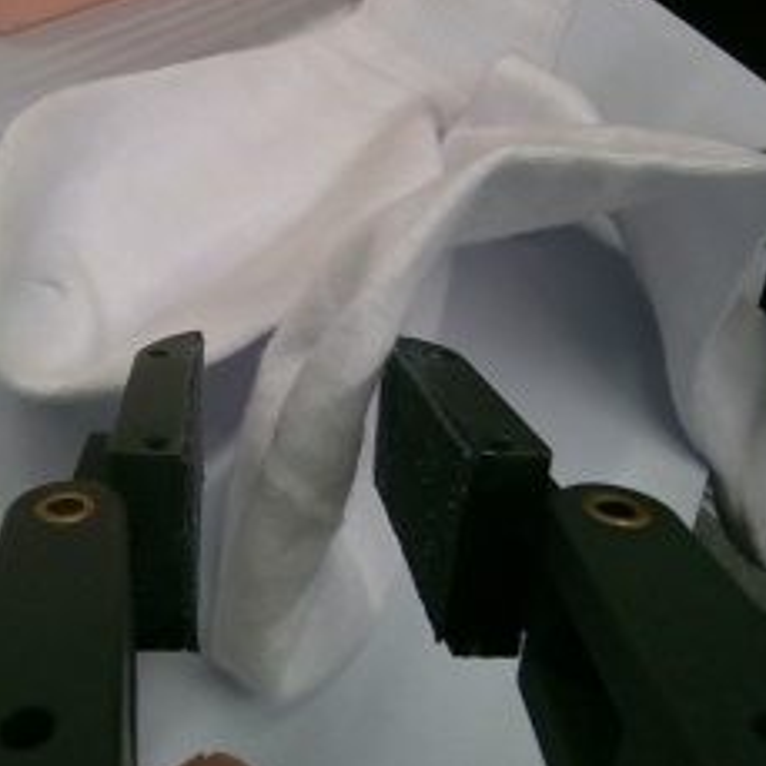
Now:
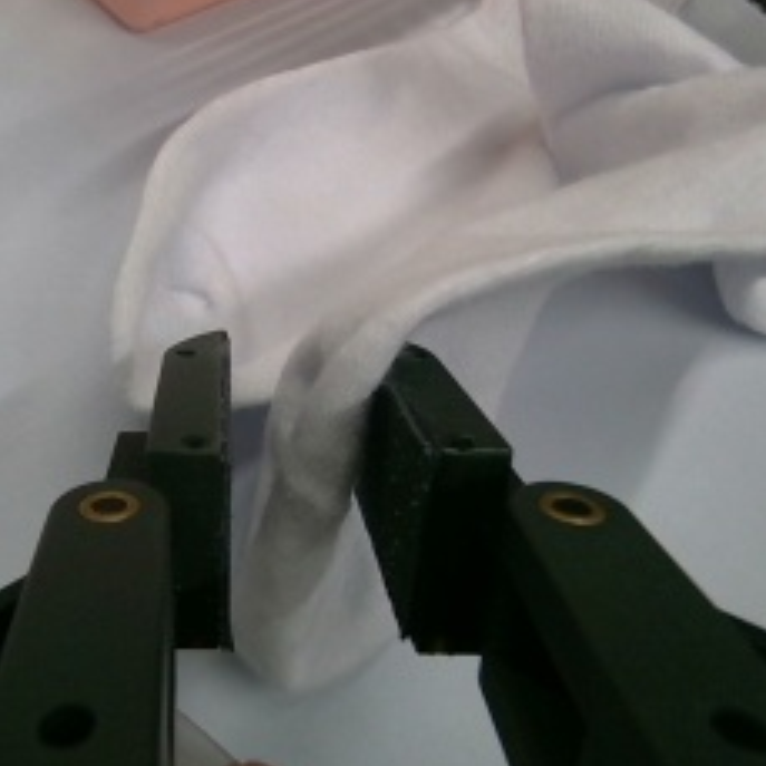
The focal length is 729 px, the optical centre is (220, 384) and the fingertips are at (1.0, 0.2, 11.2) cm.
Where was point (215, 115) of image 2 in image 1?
[67, 106]
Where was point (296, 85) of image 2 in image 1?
[156, 83]
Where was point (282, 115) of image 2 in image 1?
[143, 113]
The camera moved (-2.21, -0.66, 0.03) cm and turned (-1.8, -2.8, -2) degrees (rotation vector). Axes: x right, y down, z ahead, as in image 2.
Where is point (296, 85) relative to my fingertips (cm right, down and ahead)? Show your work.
Same point in image 1: (156, 83)
Lens distortion: small
With the camera's turn undone = (156, 83) rotated by (1.8, 2.8, 2) degrees = (202, 55)
Disparity in x = 202 − 296 = -94 px
Pixels from centre = 202 − 220 = -18 px
Depth = (focal length × move right − pixels from centre × move ahead) ÷ disparity = (729 × (-2.21) − (-18) × 0.03) ÷ (-94) = (-1611.09 − (-0.54)) ÷ (-94) = -1610.55 ÷ (-94) = 17.1 cm
Right of the camera = (x − centre x) × depth ÷ focal length = (296 − 220) × 17.1 ÷ 729 = 1.8 cm
Down from the camera = (y − centre y) × depth ÷ focal length = (85 − 384) × 17.1 ÷ 729 = -7.0 cm
Offset = (right, down, depth) − fingertips = (1.8, -7.0, 17.1) − (1.0, 0.2, 11.2) = (0.8, -7.2, 5.9) cm
Would the fingertips close on that exact spot? no
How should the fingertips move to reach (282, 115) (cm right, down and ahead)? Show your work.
Same point in image 1: (143, 113)
Lens distortion: small
With the camera's turn undone = (143, 113) rotated by (1.8, 2.8, 2) degrees = (188, 86)
Disparity in x = 188 − 282 = -94 px
Pixels from centre = 188 − 220 = -32 px
Depth = (focal length × move right − pixels from centre × move ahead) ÷ disparity = (729 × (-2.21) − (-32) × 0.03) ÷ (-94) = (-1611.09 − (-0.96)) ÷ (-94) = -1610.13 ÷ (-94) = 17.1 cm
Right of the camera = (x − centre x) × depth ÷ focal length = (282 − 220) × 17.1 ÷ 729 = 1.5 cm
Down from the camera = (y − centre y) × depth ÷ focal length = (115 − 384) × 17.1 ÷ 729 = -6.3 cm
Offset = (right, down, depth) − fingertips = (1.5, -6.3, 17.1) − (1.0, 0.2, 11.2) = (0.5, -6.5, 5.9) cm
Would the fingertips close on that exact spot? no
